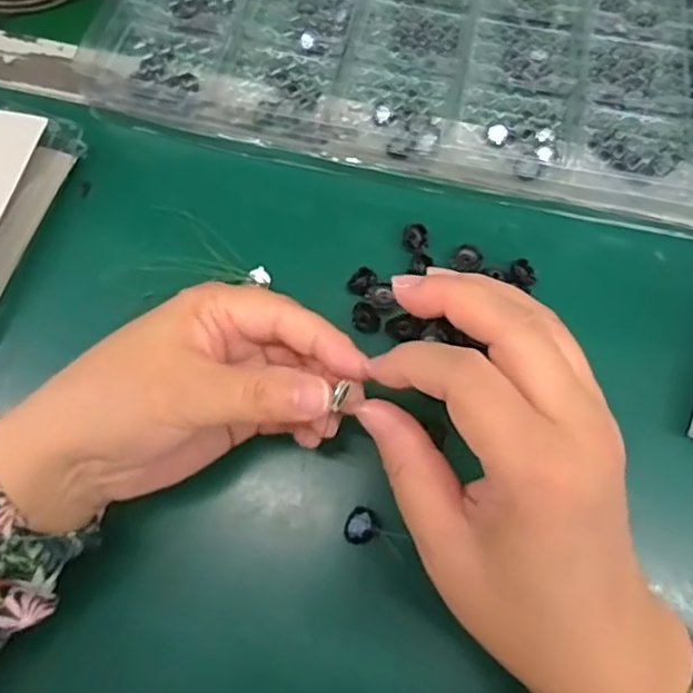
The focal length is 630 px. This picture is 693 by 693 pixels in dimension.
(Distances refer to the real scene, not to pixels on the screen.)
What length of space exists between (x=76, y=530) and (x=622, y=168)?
1.050ft

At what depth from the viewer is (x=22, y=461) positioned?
241 millimetres

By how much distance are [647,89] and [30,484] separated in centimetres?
37.6

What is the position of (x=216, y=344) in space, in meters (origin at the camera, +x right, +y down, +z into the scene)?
(-0.049, -0.004, 0.246)

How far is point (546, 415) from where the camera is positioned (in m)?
0.193

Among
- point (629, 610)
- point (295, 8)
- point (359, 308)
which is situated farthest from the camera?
point (295, 8)

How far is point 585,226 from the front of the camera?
355 mm

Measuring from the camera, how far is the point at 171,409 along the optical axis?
0.226 metres

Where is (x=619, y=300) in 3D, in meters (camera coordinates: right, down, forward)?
(0.153, -0.028, 0.348)

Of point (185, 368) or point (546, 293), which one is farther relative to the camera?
point (546, 293)

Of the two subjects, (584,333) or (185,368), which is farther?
(584,333)

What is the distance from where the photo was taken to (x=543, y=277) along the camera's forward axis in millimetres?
352

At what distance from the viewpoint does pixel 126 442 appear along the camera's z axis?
233mm

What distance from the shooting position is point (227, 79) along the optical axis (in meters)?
0.353

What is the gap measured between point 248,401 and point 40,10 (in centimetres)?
35.8

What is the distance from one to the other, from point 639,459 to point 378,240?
0.175 meters

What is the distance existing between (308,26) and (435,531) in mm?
310

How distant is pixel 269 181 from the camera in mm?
366

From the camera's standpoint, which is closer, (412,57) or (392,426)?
(392,426)

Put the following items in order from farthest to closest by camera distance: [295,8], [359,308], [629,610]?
[295,8], [359,308], [629,610]

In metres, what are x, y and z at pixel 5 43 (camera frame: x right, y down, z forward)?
(-0.225, -0.200, 0.388)

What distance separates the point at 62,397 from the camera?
0.780ft

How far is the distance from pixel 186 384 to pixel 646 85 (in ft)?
1.056
